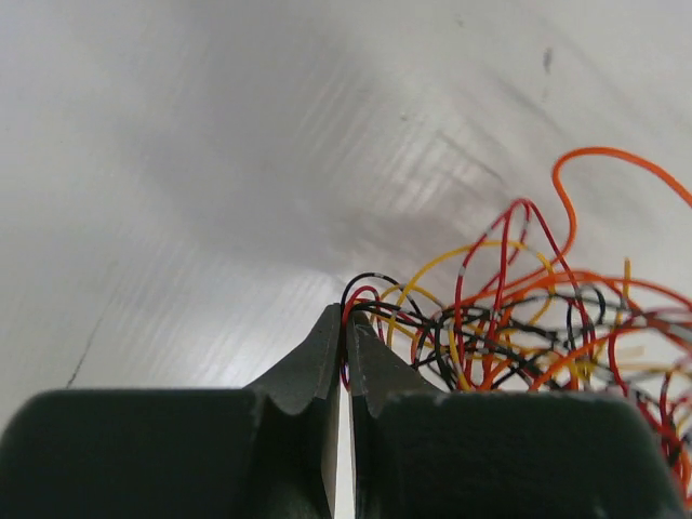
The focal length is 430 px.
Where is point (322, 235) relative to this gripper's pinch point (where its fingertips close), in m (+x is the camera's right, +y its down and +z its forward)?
(-0.003, -0.030, 0.011)

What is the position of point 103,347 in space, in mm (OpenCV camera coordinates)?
(-97, 33, 178)

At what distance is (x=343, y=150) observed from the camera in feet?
0.485

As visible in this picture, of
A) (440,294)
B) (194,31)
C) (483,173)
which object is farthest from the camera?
(440,294)

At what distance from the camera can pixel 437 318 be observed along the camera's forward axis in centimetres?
17.5

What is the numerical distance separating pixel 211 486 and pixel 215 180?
0.438 feet

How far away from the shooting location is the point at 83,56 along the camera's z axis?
13.1 centimetres

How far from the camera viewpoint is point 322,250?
0.163 m

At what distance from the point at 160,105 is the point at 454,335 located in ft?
0.436

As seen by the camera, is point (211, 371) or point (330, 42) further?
point (211, 371)

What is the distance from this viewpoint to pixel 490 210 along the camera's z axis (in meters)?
0.161

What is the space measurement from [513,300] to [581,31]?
0.096 metres

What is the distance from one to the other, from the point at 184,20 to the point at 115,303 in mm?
107

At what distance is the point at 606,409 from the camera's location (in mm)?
31

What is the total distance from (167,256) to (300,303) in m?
0.054

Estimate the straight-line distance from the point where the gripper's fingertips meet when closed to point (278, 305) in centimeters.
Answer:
3.2

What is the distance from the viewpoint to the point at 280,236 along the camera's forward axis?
160mm

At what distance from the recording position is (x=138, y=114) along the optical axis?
0.139 m

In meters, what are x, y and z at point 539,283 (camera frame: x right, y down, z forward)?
(0.080, 0.005, 0.162)

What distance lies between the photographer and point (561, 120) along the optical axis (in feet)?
0.485

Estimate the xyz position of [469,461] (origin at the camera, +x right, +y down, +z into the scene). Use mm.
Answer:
(9, 13, 29)

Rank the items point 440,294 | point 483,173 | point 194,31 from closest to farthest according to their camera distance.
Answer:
1. point 194,31
2. point 483,173
3. point 440,294

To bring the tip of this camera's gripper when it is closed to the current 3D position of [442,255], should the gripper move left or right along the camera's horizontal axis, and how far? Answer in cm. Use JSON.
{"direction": "right", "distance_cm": 4.4}

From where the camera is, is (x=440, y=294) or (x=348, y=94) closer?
(x=348, y=94)

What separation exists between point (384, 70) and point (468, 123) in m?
0.035

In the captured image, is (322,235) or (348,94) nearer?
(348,94)

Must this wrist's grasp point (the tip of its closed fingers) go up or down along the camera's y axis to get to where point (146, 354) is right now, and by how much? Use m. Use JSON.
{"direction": "down", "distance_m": 0.019}
